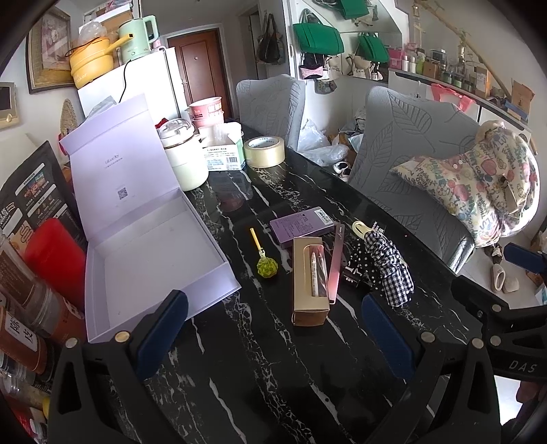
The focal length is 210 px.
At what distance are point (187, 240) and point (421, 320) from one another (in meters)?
0.378

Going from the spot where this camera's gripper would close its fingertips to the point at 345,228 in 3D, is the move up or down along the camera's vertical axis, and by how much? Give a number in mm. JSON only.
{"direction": "up", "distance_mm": 39}

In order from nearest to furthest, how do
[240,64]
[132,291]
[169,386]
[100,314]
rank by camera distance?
1. [169,386]
2. [100,314]
3. [132,291]
4. [240,64]

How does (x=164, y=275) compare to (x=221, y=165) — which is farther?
(x=221, y=165)

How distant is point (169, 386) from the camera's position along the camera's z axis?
175 millimetres

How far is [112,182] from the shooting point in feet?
1.040

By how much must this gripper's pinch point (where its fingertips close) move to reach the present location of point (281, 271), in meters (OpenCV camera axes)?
(0.013, 0.021, 0.152)

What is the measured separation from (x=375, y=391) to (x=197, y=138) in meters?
0.532

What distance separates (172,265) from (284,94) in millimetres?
609

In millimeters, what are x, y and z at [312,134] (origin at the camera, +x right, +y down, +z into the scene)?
(404, -964, 1916)

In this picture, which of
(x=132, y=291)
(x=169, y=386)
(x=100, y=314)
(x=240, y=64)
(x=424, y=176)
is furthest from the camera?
(x=240, y=64)

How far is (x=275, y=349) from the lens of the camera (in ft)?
0.683

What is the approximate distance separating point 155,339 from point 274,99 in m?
0.787

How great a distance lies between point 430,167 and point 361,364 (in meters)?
0.375

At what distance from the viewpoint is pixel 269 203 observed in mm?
394

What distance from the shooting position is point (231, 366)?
0.196m

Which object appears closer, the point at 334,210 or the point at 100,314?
the point at 100,314

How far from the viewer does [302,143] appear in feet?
6.192

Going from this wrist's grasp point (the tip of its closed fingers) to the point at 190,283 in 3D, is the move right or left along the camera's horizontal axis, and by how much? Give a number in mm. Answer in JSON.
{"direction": "left", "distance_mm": 90}

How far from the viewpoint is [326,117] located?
197.9 centimetres

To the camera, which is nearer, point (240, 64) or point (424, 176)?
point (424, 176)

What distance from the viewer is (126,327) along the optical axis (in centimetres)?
18.4

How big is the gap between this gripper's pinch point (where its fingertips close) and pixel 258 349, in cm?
12.8

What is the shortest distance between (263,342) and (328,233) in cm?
19.2

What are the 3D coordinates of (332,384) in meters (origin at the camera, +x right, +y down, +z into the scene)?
(0.063, 0.162, 0.171)

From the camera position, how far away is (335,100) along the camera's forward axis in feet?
6.096

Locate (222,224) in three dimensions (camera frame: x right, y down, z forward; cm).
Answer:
(-8.9, -1.2, 36.4)
